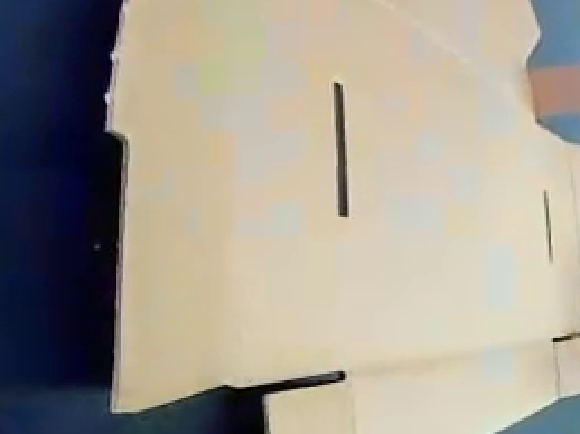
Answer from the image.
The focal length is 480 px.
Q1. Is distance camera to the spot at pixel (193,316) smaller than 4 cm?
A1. No.

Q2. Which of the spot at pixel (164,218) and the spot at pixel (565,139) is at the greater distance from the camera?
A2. The spot at pixel (565,139).

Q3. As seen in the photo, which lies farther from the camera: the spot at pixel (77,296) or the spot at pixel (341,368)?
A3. The spot at pixel (341,368).

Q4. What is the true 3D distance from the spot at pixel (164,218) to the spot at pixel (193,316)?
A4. 2.2 cm.

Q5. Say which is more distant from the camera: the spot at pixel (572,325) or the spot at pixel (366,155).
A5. The spot at pixel (572,325).

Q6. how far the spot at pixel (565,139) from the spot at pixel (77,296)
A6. 36.7 cm.

